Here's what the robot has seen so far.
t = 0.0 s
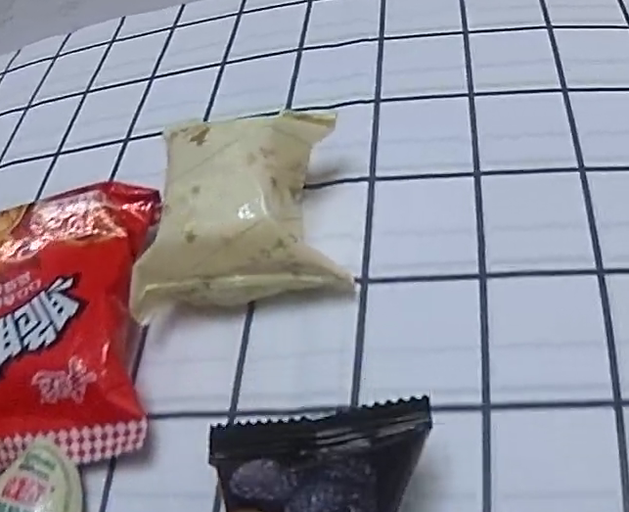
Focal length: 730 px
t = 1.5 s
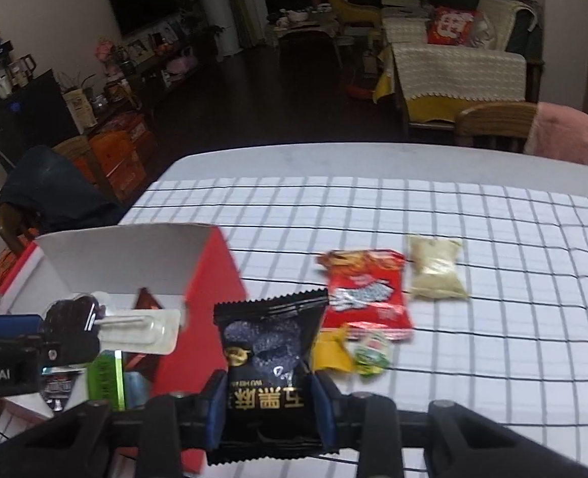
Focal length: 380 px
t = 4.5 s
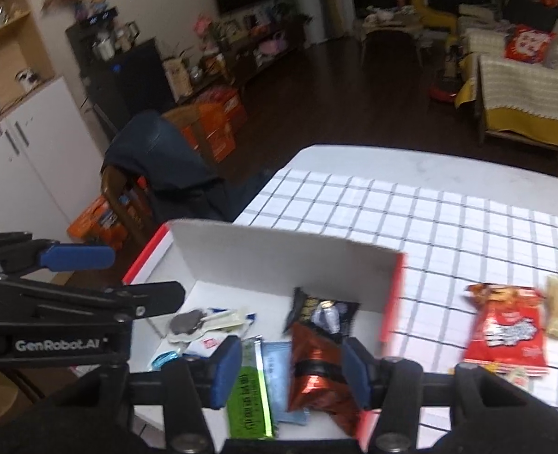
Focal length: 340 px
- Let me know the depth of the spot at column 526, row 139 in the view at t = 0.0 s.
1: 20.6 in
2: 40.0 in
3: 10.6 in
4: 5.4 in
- 3: 10.6 in
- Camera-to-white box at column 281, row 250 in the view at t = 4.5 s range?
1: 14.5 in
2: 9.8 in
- 1: 14.5 in
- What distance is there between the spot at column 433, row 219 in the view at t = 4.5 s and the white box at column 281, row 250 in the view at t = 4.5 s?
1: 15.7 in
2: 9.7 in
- 2: 9.7 in
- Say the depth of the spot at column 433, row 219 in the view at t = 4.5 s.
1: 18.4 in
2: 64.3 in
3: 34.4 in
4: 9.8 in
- 1: 18.4 in
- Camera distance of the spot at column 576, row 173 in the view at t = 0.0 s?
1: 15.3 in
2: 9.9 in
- 2: 9.9 in
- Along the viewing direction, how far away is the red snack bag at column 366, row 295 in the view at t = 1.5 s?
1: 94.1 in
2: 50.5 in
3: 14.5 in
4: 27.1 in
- 3: 14.5 in
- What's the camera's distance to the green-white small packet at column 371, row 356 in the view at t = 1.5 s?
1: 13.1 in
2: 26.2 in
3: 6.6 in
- 1: 13.1 in
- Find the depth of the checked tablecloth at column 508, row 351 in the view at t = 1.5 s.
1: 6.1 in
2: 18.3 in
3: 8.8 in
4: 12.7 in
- 4: 12.7 in
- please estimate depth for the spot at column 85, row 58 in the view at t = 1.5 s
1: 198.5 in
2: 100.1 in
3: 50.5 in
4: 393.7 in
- 2: 100.1 in
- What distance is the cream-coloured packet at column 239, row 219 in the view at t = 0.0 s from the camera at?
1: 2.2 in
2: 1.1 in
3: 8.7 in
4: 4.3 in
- 3: 8.7 in
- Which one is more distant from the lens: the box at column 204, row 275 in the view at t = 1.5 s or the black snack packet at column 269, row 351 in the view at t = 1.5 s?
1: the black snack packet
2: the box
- 2: the box
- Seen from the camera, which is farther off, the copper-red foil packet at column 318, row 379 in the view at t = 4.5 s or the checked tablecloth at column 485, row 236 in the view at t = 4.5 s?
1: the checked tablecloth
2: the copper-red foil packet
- 1: the checked tablecloth
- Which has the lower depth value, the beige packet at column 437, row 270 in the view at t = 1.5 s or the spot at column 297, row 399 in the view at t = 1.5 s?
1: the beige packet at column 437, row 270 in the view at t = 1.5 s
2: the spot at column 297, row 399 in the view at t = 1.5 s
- 2: the spot at column 297, row 399 in the view at t = 1.5 s
